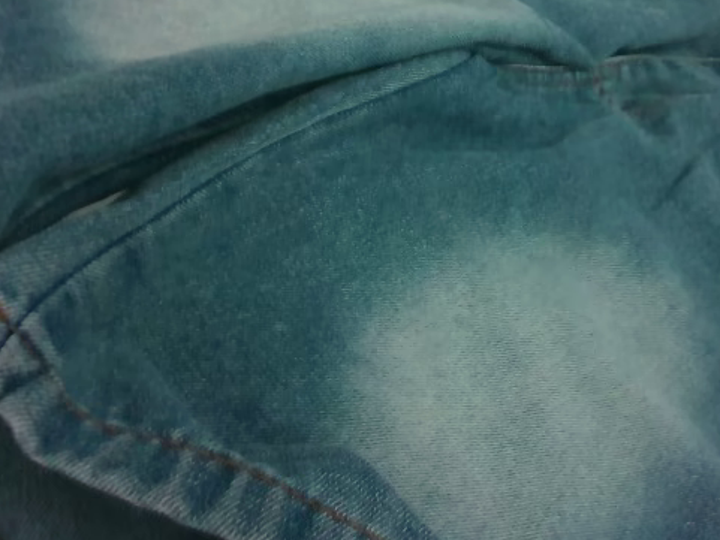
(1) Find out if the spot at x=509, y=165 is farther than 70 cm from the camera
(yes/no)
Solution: no
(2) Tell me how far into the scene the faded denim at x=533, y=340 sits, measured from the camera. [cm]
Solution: It's 29.3 cm away.
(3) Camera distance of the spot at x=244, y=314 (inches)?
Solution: Looks like 9.5 in.
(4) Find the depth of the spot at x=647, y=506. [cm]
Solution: Depth: 28.0 cm.
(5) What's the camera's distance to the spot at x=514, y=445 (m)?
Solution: That's 0.267 m.
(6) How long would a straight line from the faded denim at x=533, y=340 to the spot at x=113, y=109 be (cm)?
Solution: It comes to 15.0 cm.
